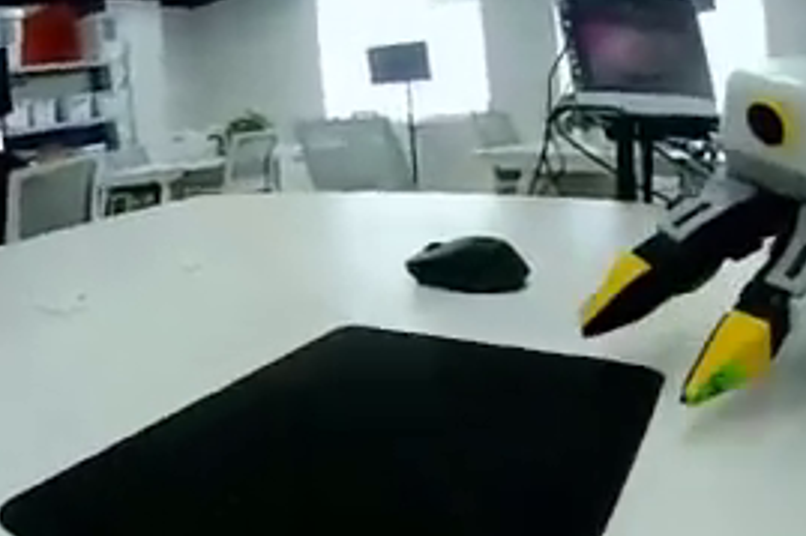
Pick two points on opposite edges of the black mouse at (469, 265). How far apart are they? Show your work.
Actual span ≈ 9.9 cm
Endpoints: (405, 265), (528, 265)
Span in the image = 528 − 405 = 123 px
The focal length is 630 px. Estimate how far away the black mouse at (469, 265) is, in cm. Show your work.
Depth = focal length × actual span ÷ span in the image = 630 × 9.9 ÷ 123 = 50.7 cm
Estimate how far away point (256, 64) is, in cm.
590.8
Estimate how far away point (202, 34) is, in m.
6.078
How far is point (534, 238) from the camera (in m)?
0.660
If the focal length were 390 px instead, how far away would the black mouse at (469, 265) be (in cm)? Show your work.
Depth = focal length × actual span ÷ span in the image = 390 × 9.9 ÷ 123 = 31.4 cm
